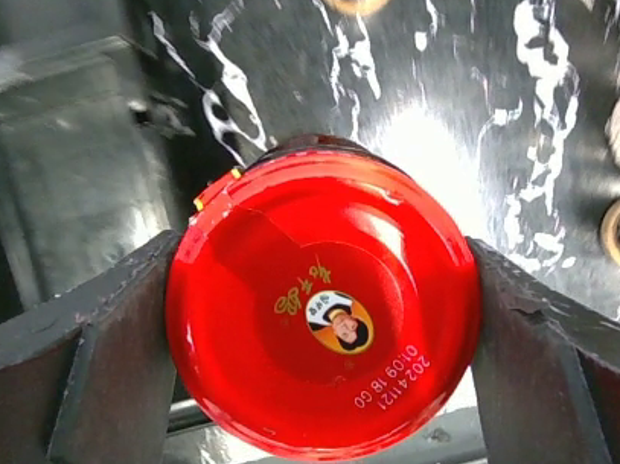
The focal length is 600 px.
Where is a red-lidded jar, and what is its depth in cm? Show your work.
Location: (325, 312)
Endpoints: (188, 227), (456, 383)
Apparent size = √((456 − 188)² + (383 − 227)²) = 310 px
Physical size ≈ 6.3 cm
Depth = focal length × physical size / apparent size = 600 × 6.3 / 310 = 12.2 cm
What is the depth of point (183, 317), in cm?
11.4
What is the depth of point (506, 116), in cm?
31.1
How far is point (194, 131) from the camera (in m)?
0.304
